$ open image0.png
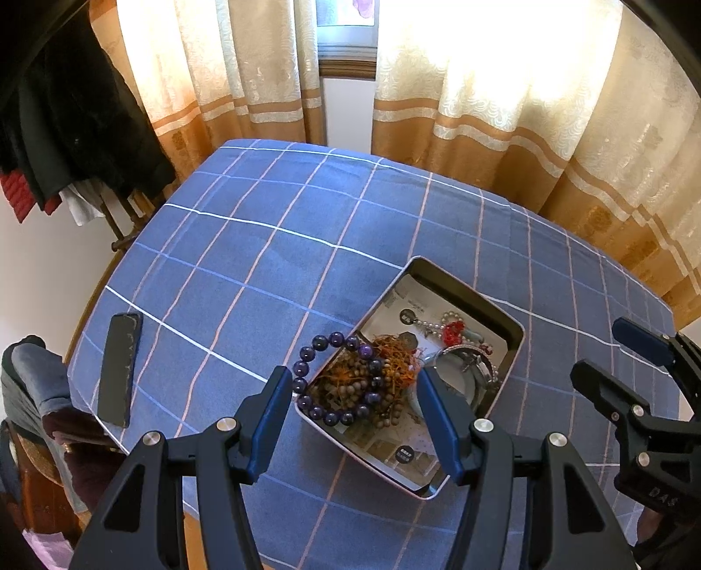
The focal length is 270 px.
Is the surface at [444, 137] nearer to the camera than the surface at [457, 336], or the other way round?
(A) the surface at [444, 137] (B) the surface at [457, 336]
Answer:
(B) the surface at [457, 336]
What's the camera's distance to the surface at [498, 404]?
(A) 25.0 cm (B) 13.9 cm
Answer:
(A) 25.0 cm
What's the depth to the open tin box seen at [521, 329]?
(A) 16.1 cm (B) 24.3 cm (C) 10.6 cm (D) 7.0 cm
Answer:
(B) 24.3 cm
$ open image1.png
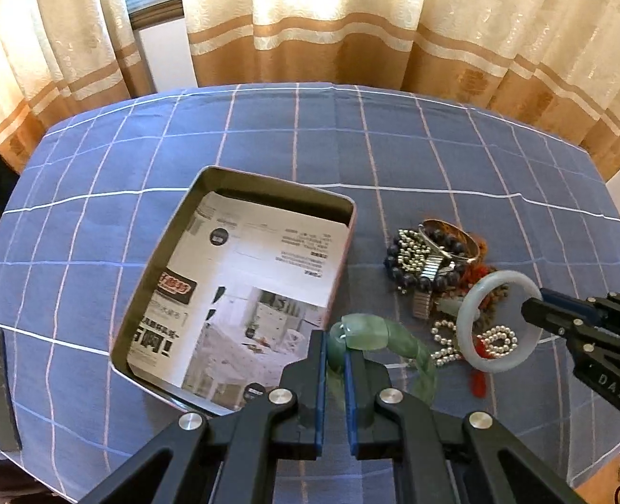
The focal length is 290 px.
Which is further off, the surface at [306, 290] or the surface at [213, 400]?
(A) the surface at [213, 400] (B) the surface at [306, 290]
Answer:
(B) the surface at [306, 290]
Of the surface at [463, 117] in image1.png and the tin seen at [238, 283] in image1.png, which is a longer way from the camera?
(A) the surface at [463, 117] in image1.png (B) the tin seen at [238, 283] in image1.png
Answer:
(A) the surface at [463, 117] in image1.png
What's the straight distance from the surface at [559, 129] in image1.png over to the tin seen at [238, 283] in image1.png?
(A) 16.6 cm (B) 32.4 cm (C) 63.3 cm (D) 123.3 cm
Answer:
(D) 123.3 cm
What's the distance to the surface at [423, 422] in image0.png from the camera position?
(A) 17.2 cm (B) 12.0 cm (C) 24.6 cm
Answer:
(C) 24.6 cm
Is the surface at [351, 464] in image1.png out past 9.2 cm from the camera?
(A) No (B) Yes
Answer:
(B) Yes
